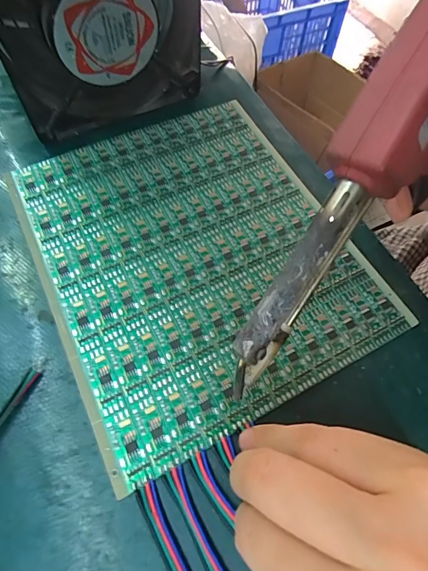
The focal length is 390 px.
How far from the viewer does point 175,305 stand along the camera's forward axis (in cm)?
20.4

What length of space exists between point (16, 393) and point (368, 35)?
202.6cm

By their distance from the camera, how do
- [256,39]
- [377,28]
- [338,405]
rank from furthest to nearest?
[377,28]
[256,39]
[338,405]

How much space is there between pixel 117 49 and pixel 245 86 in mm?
108

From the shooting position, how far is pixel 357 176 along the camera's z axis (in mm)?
145

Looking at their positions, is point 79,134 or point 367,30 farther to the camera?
point 367,30

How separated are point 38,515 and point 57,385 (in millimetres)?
51

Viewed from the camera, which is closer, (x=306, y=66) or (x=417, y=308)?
(x=417, y=308)

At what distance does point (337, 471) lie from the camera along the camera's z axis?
122 mm

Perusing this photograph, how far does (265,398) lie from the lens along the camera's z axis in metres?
0.18

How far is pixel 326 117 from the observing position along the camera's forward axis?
1225mm

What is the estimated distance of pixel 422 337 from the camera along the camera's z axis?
7.86 inches

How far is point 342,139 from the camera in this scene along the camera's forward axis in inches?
5.71

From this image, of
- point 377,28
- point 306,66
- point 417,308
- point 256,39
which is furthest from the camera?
point 377,28

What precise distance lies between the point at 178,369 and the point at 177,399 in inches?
0.53

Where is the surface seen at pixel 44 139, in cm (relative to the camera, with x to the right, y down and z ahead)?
(-11.1, -9.6, 25.0)

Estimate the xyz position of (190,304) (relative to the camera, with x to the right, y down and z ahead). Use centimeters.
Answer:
(-1.2, 0.9, 20.4)

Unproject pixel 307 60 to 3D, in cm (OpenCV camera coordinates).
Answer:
(28.1, -67.6, 111.3)

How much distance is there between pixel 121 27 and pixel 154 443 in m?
0.22

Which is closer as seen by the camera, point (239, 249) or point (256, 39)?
point (239, 249)

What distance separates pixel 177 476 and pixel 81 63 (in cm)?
22.6

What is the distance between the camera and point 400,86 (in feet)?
0.45

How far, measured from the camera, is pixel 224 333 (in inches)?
7.78
